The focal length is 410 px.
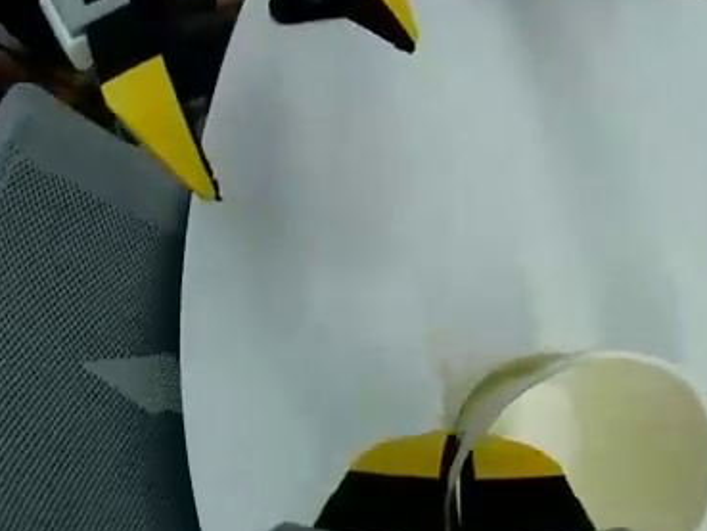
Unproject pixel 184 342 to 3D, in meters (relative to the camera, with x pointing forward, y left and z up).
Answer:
(0.261, 0.120, -0.053)

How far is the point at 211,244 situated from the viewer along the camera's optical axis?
10.94 inches

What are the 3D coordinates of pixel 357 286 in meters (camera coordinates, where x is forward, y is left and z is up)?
(0.253, -0.002, -0.013)

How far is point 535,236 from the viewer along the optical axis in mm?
243

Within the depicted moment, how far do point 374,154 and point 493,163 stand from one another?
85mm

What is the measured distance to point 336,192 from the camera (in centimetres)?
27.3

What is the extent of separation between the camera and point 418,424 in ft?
0.735

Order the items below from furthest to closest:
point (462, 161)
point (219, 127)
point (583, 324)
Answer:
point (219, 127), point (462, 161), point (583, 324)

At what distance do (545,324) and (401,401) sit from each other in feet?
0.329

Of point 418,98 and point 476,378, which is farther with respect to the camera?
point 418,98

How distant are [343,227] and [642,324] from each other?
0.212 metres

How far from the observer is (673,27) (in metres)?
0.281

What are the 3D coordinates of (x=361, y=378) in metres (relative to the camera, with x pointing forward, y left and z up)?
(0.237, -0.003, -0.068)

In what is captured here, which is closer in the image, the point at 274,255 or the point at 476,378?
the point at 476,378

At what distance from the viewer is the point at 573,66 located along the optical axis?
0.279m

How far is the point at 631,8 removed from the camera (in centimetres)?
29.4

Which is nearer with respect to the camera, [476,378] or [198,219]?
[476,378]

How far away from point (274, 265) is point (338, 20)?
236 millimetres

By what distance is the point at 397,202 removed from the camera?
26.5cm

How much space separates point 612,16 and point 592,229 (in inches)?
10.26

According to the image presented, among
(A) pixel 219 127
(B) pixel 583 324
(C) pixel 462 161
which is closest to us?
(B) pixel 583 324

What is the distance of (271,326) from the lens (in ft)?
0.835

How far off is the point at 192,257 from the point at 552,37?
0.356 m
